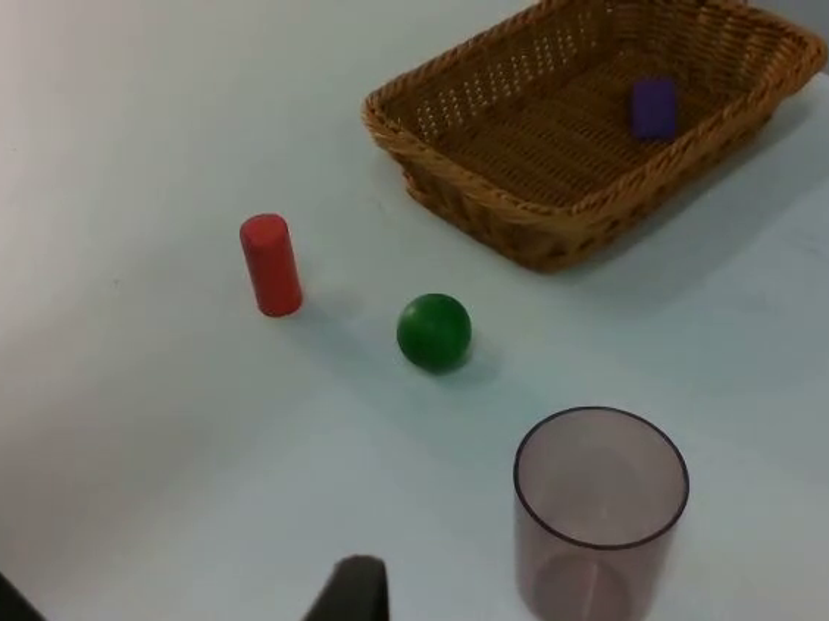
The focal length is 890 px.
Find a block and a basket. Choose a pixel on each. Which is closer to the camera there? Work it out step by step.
Block: pixel (653, 106), depth ≈ 65.9 cm
Basket: pixel (487, 213), depth ≈ 56.5 cm
Comparison: 56.5 < 65.9
Closer to the camera: basket
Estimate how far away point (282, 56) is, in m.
0.787
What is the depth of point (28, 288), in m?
0.601
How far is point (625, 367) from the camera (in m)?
0.526
